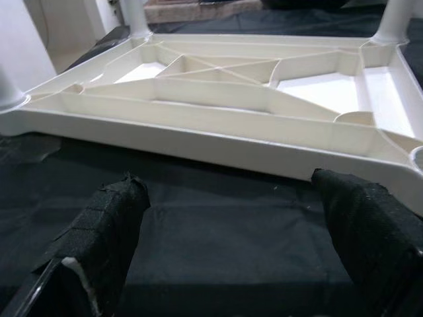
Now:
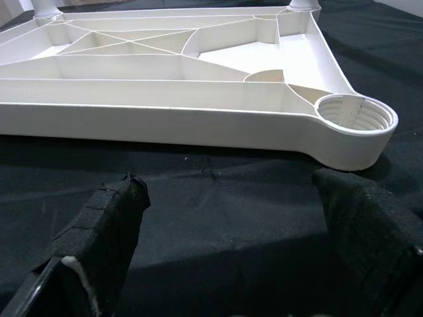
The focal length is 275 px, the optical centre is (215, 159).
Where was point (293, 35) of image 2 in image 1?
[375, 67]
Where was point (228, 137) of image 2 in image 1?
hidden
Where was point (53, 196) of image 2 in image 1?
[162, 209]
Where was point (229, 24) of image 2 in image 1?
[311, 56]
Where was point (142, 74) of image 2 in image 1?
[228, 100]
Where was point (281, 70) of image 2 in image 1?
[371, 113]
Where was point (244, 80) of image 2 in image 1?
[334, 121]
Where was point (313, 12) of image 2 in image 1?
[399, 46]
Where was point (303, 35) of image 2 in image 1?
[386, 68]
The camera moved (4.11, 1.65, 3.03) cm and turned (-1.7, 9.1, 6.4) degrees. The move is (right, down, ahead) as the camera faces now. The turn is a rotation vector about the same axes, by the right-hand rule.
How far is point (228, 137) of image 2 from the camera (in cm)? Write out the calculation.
Same point in image 1: hidden, so can't triangulate
Depth ≈ 22.5 cm
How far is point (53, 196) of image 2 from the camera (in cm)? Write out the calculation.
Same point in image 1: (162, 209)
Lens distortion: small
Without the rotation = (162, 209) rotated by (1.7, -9.1, -6.4) degrees = (121, 211)
Parallax in x = 121 - 53 = 68 px
Pixels from centre = 121 - 215 = -94 px
Depth = (focal length · move right - pixels from centre · move ahead) / parallax = (275 · 4.11 - (-94) · 3.03) / 68 = (1130.25 - (-284.82)) / 68 = 1415.07 / 68 = 20.8 cm
